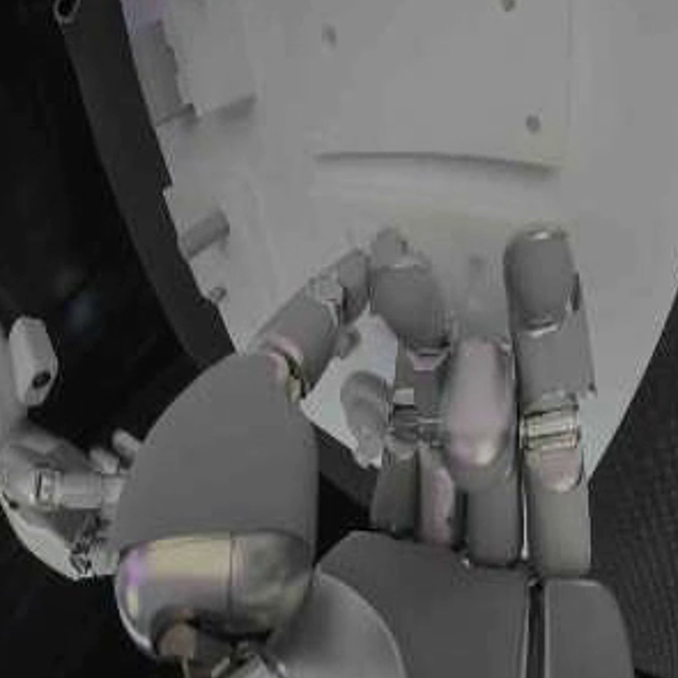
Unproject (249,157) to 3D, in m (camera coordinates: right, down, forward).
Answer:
(-0.056, -0.089, 0.177)

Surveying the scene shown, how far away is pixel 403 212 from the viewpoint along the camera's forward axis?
0.408 ft

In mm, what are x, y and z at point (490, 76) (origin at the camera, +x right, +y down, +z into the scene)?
(46, -67, 78)

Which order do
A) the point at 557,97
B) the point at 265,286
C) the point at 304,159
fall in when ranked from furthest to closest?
1. the point at 265,286
2. the point at 304,159
3. the point at 557,97

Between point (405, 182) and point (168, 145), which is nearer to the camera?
point (405, 182)

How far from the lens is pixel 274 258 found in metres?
0.209

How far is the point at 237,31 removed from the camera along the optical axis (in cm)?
12.9

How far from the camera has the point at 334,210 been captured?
149 millimetres

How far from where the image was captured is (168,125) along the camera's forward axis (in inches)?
8.65

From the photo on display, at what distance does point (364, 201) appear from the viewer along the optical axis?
0.441 ft

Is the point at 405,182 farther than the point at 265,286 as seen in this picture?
No

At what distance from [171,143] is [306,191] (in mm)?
161

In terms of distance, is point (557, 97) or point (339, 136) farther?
point (339, 136)

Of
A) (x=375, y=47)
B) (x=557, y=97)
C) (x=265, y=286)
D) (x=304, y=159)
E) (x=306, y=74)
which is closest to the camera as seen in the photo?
(x=557, y=97)

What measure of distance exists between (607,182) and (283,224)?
16.6 centimetres

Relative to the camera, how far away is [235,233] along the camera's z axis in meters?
0.211

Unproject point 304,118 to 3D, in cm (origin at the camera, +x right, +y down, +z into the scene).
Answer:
(-1.8, -8.6, 13.8)

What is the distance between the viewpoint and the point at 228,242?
22.3 centimetres

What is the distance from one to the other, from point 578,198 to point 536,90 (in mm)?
35

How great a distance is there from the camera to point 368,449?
0.215 meters

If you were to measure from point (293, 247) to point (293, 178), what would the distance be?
0.037 metres

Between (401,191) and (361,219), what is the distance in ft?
0.071

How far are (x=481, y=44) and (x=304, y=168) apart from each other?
0.333 feet
